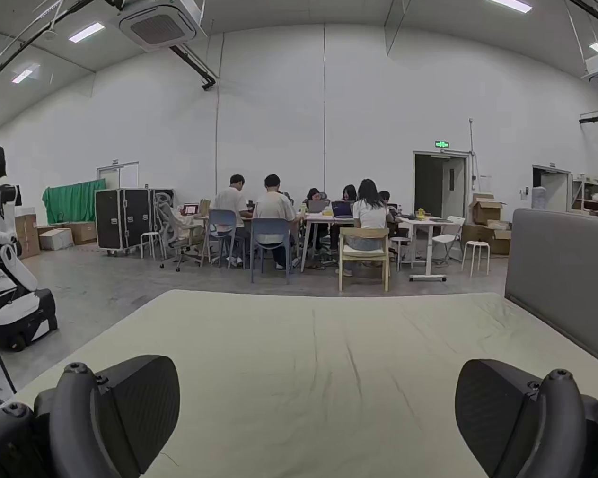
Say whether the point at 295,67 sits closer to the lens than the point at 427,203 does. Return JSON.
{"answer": true}
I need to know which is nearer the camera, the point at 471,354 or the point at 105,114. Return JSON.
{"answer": "point at 471,354"}
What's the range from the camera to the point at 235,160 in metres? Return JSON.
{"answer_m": 6.06}
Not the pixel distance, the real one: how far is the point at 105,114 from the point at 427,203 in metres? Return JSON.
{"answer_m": 9.71}
